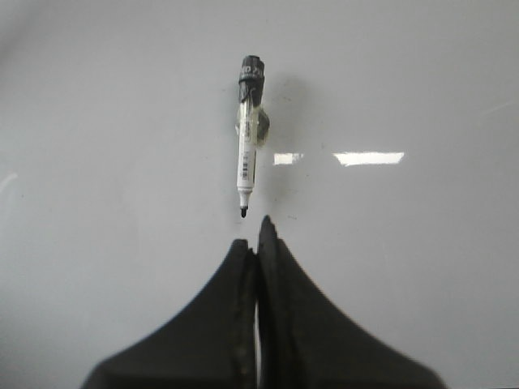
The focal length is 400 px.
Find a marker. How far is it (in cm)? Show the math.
Position in the image: (247, 134)
Edge pixels: (253, 55), (253, 187)
Size in pixels = 187 - 55 = 132 px
True size: about 10.8 cm
Depth = focal length * true size / size in pixels = 400 * 10.8 / 132 = 32.7 cm
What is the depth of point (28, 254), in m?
0.345
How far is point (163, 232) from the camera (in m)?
0.349
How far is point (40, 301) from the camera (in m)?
0.345
